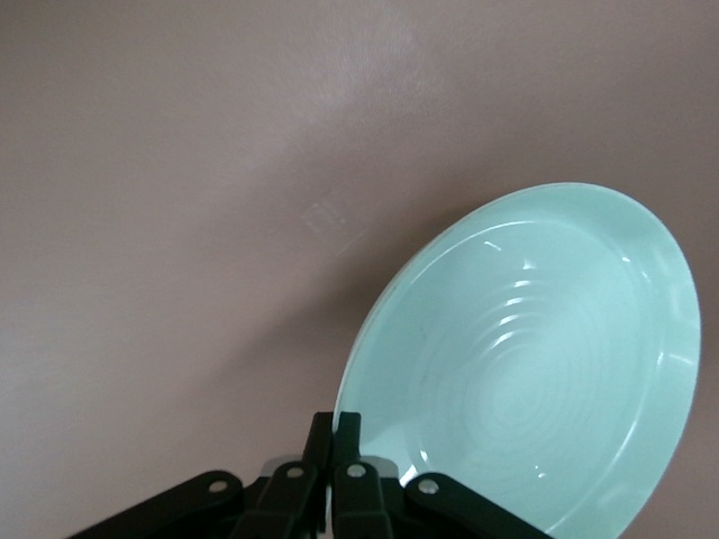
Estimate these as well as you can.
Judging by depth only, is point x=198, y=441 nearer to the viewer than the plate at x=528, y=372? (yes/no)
no
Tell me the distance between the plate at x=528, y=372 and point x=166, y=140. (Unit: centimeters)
20.4 cm
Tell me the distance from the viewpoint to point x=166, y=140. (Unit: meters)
0.215 m
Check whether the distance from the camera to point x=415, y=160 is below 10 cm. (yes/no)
no
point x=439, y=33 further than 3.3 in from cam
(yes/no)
yes
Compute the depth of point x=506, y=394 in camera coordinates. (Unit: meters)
0.189 m
